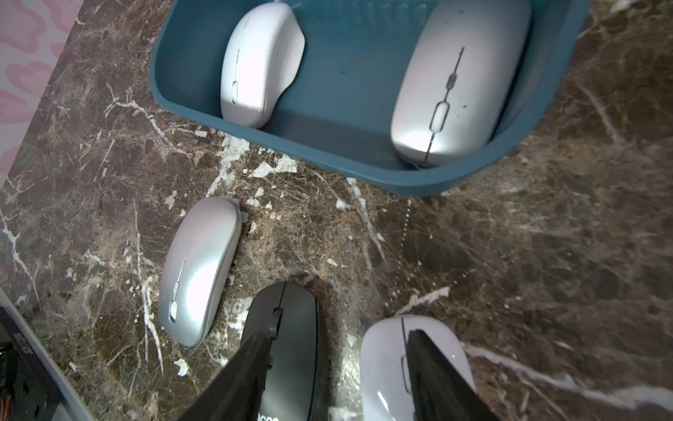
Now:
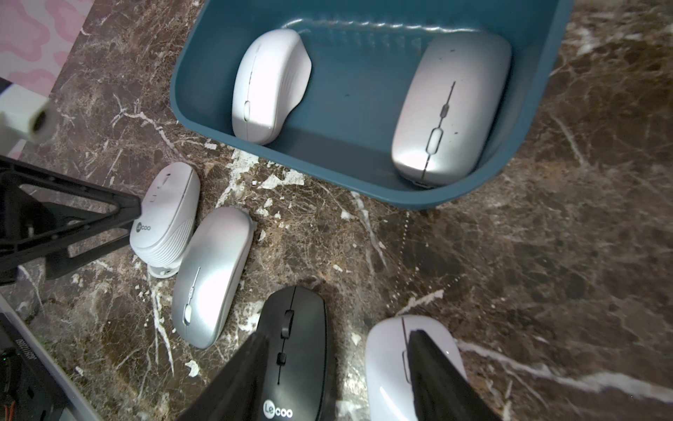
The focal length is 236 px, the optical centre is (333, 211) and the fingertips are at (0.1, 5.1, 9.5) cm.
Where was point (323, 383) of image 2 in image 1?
[313, 389]
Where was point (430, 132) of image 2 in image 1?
[435, 106]
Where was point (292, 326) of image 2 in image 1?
[280, 326]
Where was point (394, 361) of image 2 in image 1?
[393, 368]
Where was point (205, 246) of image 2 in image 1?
[190, 239]
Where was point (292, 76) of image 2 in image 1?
[282, 54]
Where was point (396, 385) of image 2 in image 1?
[394, 394]
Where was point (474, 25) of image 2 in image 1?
out of view
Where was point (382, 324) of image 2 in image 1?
[380, 324]
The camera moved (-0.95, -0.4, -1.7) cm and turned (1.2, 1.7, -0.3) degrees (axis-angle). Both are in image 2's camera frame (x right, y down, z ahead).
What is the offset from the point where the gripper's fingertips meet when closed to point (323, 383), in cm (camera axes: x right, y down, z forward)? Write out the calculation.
Match in image 1: (313, 389)
Lens distortion: small
With the camera's turn undone = (313, 389) rotated by (-1.2, -1.7, 0.3) degrees = (305, 397)
Parallax in x = 305 - 323 = -18 px
Pixels from centre = 305 - 333 = -28 px
Depth = (focal length × move right - pixels from centre × move ahead) / parallax = (236 × (-0.95) - (-28) × (-1.7)) / (-18) = (-224.2 - 47.6) / (-18) = -271.8 / (-18) = 15.1 cm
Right of the camera ≈ -0.6 cm
Down from the camera ≈ 10.3 cm
From the fingertips = (right, down, depth) - fingertips = (-0.6, 10.3, 15.1) - (0.1, 5.1, 9.5) = (-0.7, 5.2, 5.6) cm
Between the fingers? no
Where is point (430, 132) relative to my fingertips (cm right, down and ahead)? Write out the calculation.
Match in image 1: (435, 106)
Lens distortion: small
With the camera's turn undone = (435, 106) rotated by (-1.2, -1.7, 0.3) degrees = (426, 114)
Parallax in y = 114 - 132 = -18 px
Pixels from centre = 114 - 211 = -97 px
Depth = (focal length × move down - pixels from centre × move ahead) / parallax = (236 × (-0.4) - (-97) × (-1.7)) / (-18) = (-94.4 - 164.9) / (-18) = -259.3 / (-18) = 14.4 cm
Right of the camera ≈ 5.9 cm
Down from the camera ≈ -4.5 cm
From the fingertips = (right, down, depth) - fingertips = (5.9, -4.5, 14.4) - (0.1, 5.1, 9.5) = (5.8, -9.6, 4.9) cm
Between the fingers? no
